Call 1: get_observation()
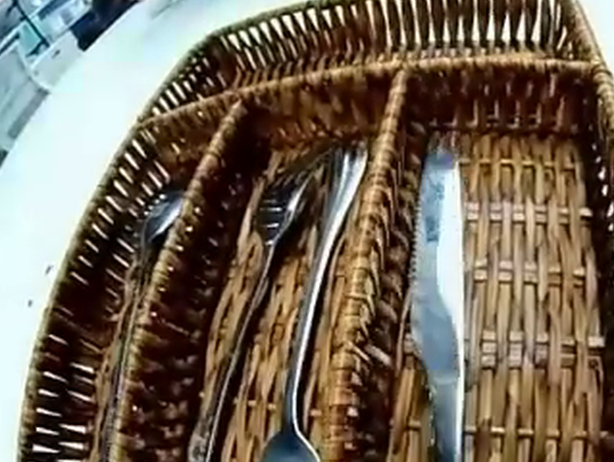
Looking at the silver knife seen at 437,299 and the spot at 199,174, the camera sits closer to the silver knife seen at 437,299.
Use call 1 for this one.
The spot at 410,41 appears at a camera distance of 0.242 m.
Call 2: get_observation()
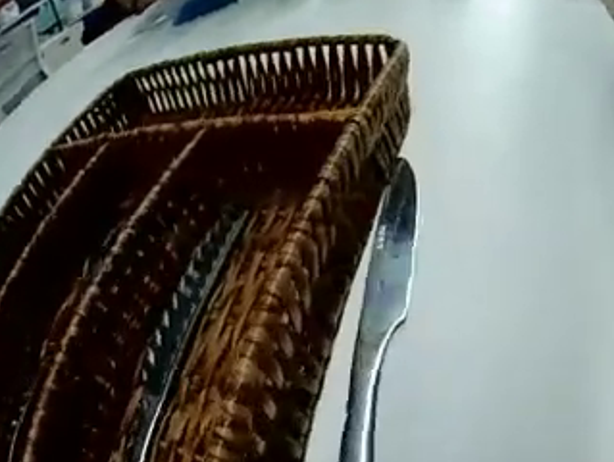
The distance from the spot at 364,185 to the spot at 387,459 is 0.110 m.
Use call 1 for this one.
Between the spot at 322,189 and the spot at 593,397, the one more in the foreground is the spot at 593,397.
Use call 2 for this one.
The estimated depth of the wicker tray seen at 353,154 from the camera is 0.155 m.
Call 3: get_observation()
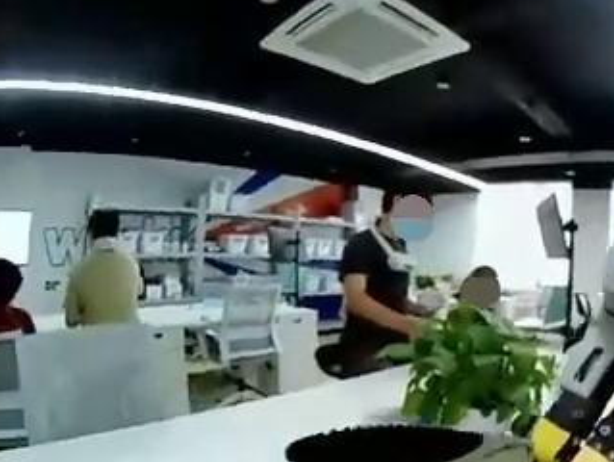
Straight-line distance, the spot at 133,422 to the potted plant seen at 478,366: 0.940 m.
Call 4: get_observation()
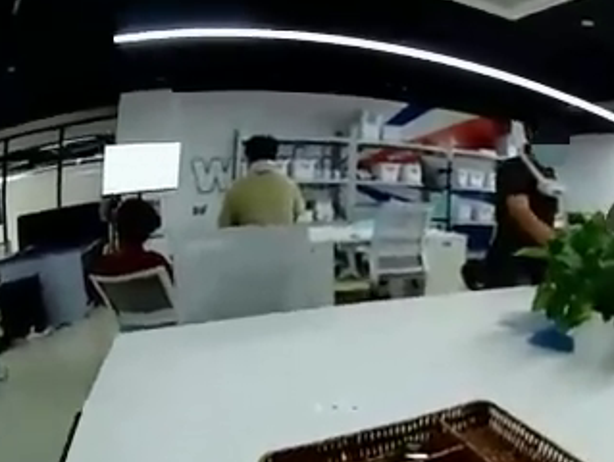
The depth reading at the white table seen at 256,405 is 0.655 m.
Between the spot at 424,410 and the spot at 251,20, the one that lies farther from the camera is the spot at 251,20.
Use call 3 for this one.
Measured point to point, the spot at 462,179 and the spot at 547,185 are 1.236 m apart.
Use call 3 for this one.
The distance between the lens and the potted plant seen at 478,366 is 0.659 m.
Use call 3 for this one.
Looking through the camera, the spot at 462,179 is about 5.585 m away.
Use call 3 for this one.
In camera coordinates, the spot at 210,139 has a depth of 5.522 m.
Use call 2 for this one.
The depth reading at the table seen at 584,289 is 0.137 m.
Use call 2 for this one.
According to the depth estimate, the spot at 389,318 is 0.151 m from the camera.
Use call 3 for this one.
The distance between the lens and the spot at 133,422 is 0.998 m.
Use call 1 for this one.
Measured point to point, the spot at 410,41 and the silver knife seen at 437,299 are 0.190 m apart.
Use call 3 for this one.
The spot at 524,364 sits 0.625 m from the camera.
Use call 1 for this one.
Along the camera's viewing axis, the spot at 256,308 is 0.173 m out.
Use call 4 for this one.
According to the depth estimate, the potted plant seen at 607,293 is 0.624 m from the camera.
